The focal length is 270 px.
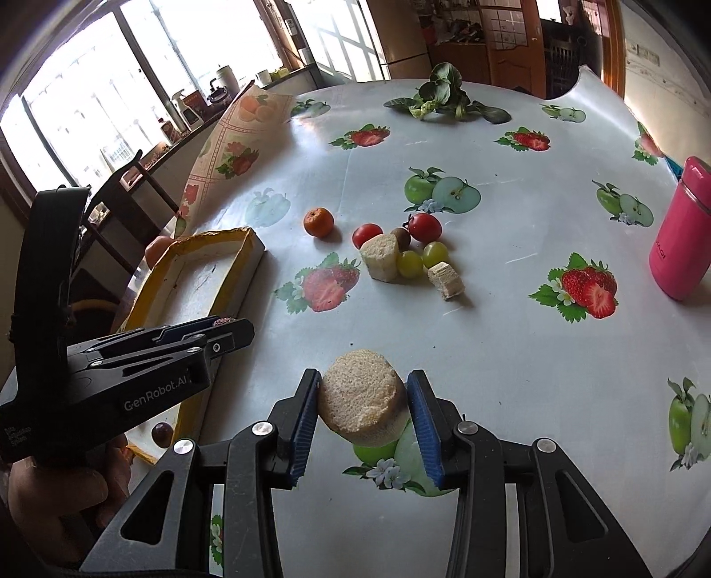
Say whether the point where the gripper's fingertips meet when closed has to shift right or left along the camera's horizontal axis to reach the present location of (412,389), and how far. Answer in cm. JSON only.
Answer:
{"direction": "right", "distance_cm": 1.9}

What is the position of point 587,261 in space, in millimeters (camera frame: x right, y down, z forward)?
(215, -42, 194)

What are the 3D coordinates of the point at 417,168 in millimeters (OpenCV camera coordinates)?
(71, -179, 320)

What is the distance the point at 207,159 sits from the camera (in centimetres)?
42.3

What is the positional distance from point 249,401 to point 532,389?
0.234 m

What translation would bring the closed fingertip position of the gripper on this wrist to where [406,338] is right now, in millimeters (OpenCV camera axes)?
(34, -10, 87)

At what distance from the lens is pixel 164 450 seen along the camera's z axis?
0.209 m

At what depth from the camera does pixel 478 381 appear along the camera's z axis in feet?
0.583

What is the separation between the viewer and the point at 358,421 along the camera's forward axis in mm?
99

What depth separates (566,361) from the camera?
158 millimetres

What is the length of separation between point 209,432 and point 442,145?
0.454 m

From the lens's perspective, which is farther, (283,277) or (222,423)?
(283,277)

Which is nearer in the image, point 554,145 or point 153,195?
point 554,145

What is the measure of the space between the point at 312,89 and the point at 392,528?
80.35 inches

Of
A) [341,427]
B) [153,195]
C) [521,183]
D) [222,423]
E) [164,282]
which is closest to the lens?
[341,427]

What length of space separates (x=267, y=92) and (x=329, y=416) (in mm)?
655

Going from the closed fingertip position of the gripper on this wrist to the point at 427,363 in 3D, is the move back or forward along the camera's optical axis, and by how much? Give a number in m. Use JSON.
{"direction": "forward", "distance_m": 0.069}

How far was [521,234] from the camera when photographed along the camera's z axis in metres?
0.236

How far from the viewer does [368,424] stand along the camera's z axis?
98 mm

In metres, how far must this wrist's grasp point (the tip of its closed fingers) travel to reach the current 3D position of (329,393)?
0.024

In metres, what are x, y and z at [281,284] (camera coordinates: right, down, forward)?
(-0.090, -0.024, 0.295)

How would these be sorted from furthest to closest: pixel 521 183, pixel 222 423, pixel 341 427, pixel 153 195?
pixel 153 195
pixel 521 183
pixel 222 423
pixel 341 427

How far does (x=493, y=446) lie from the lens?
67mm

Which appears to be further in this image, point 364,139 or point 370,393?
point 364,139

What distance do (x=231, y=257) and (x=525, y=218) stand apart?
1.224ft

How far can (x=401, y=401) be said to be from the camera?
10.8 centimetres

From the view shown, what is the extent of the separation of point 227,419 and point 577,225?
40.6 centimetres
